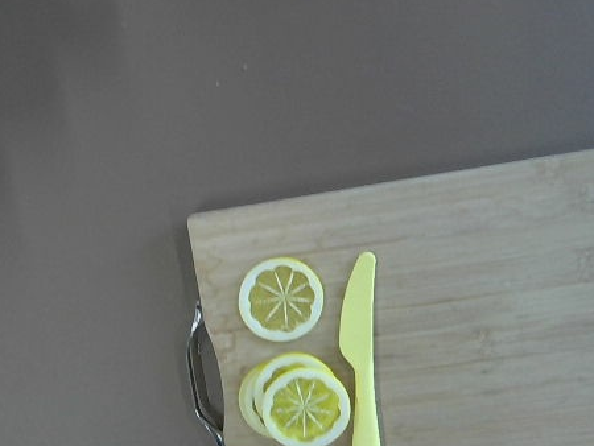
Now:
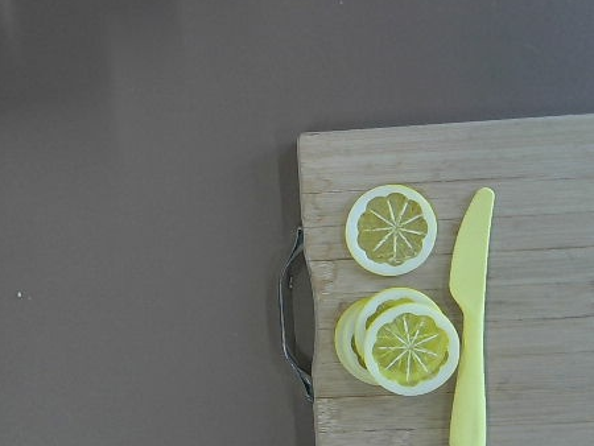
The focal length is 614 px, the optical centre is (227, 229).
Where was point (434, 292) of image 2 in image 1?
[327, 351]
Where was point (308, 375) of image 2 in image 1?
[220, 432]
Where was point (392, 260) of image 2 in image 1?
[284, 327]
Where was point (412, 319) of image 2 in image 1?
[304, 383]
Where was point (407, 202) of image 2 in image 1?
[293, 273]
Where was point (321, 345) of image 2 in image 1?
[228, 406]
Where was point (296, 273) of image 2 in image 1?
[202, 341]
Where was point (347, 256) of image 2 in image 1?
[243, 326]
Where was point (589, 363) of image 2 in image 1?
[477, 404]
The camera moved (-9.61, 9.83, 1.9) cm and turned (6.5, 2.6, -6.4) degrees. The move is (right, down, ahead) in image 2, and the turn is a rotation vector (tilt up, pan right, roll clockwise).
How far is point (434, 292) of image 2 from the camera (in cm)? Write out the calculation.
Match in image 1: (327, 351)
Lens distortion: small
With the camera's turn undone = (327, 351) rotated by (-6.5, -2.6, 6.4) degrees = (283, 434)
Shift in x = 283 - 434 = -151 px
Pixels from centre = 283 - 227 = 56 px
Depth = (focal length * move right - pixels from centre * move ahead) / shift = (614 * (-9.61) - 56 * 1.9) / (-151) = (-5900.54 - 106.4) / (-151) = -6006.94 / (-151) = 39.8 cm
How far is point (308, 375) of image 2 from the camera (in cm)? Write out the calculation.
Match in image 1: (220, 432)
Lens distortion: small
With the camera's turn undone = (220, 432) rotated by (-6.5, -2.6, 6.4) degrees = (163, 509)
Shift in x = 163 - 308 = -145 px
Pixels from centre = 163 - 227 = -64 px
Depth = (focal length * move right - pixels from centre * move ahead) / shift = (614 * (-9.61) - (-64) * 1.9) / (-145) = (-5900.54 - (-121.6)) / (-145) = -5778.94 / (-145) = 39.9 cm
